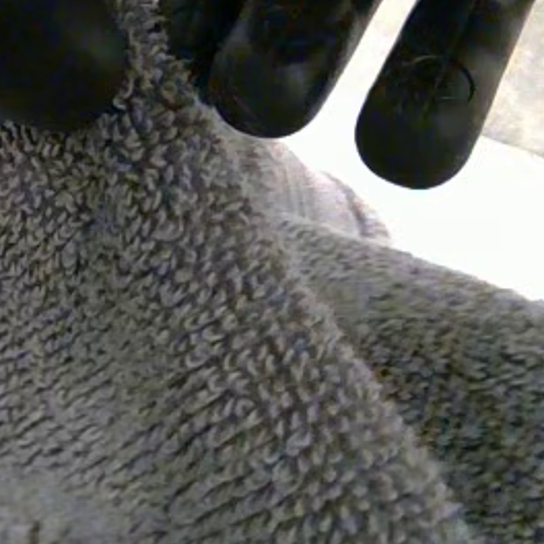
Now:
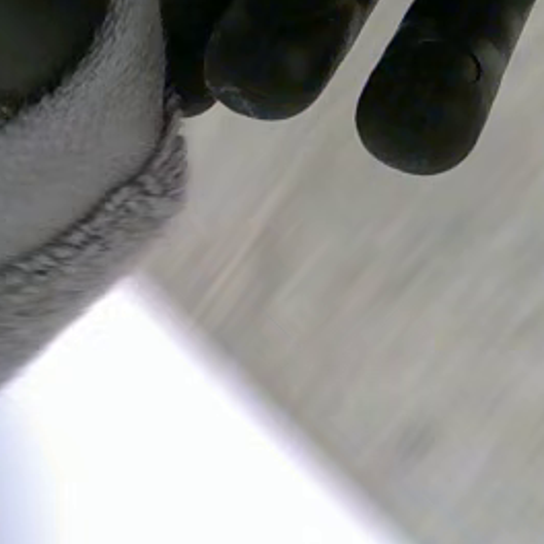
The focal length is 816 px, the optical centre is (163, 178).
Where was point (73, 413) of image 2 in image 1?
[457, 210]
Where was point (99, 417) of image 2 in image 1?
[480, 209]
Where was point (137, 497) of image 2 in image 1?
out of view
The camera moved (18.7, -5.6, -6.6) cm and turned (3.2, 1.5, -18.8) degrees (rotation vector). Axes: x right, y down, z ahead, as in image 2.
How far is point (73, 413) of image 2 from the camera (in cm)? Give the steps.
Same point in image 1: (457, 210)
Lens distortion: small
With the camera's turn undone = (457, 210) rotated by (-3.2, -1.5, 18.8) degrees = (402, 344)
Parallax in x = 402 - 73 = 329 px
Pixels from centre = 402 - 163 = 239 px
Depth = (focal length * move right - pixels from centre * move ahead) / parallax = (816 * 18.7 - 239 * (-6.6)) / 329 = (15259.2 - (-1577.4)) / 329 = 16836.6 / 329 = 51.2 cm
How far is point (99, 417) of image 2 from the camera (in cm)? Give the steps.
Same point in image 1: (480, 209)
Lens distortion: small
With the camera's turn undone = (480, 209) rotated by (-3.2, -1.5, 18.8) degrees = (424, 350)
Parallax in x = 424 - 99 = 325 px
Pixels from centre = 424 - 163 = 261 px
Depth = (focal length * move right - pixels from centre * move ahead) / parallax = (816 * 18.7 - 261 * (-6.6)) / 325 = (15259.2 - (-1722.6)) / 325 = 16981.8 / 325 = 52.3 cm
